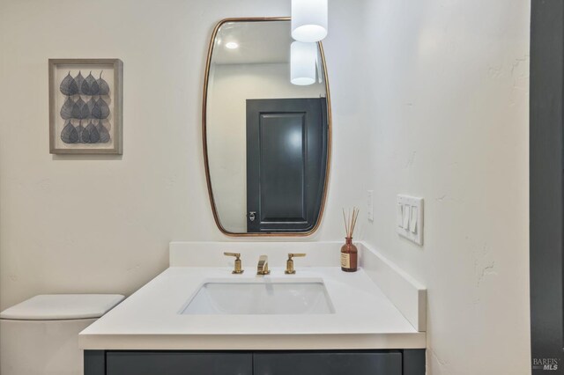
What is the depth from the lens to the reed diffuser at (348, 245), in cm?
129.8
